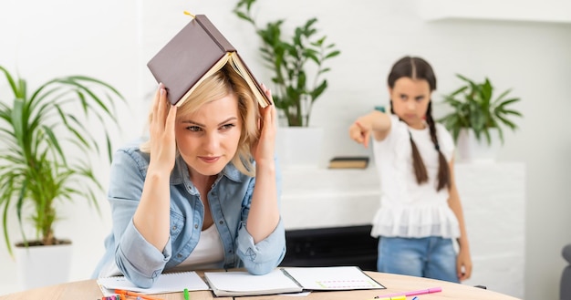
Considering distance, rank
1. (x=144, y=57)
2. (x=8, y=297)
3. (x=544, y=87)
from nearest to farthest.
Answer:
1. (x=8, y=297)
2. (x=144, y=57)
3. (x=544, y=87)

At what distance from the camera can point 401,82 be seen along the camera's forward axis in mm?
2748

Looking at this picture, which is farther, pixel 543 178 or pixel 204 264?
pixel 543 178

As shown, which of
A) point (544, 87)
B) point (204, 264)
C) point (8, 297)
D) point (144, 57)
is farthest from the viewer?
point (544, 87)

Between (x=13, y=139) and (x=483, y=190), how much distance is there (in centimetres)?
218

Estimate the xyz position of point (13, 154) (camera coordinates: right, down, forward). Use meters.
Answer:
(-1.12, 0.02, 2.90)

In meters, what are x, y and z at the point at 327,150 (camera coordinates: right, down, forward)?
(0.20, 0.00, 3.41)

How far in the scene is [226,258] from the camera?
1.61m

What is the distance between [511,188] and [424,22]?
949 millimetres

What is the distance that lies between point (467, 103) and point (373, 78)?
18.7 inches

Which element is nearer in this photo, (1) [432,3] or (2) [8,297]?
(2) [8,297]

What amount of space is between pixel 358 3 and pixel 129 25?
43.8 inches

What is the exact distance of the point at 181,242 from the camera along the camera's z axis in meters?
1.55

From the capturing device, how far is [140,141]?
5.30 ft

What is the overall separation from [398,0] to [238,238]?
2278 mm

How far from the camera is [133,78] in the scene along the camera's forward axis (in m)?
3.05

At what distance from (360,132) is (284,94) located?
0.78 meters

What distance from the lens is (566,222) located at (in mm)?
4074

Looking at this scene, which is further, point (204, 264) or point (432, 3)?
point (432, 3)

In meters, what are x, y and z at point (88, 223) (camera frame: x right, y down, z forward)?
(-0.85, 0.32, 3.03)

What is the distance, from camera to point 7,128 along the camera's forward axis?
113 inches

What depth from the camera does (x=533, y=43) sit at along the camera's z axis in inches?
153

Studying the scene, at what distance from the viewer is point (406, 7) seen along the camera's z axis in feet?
11.6
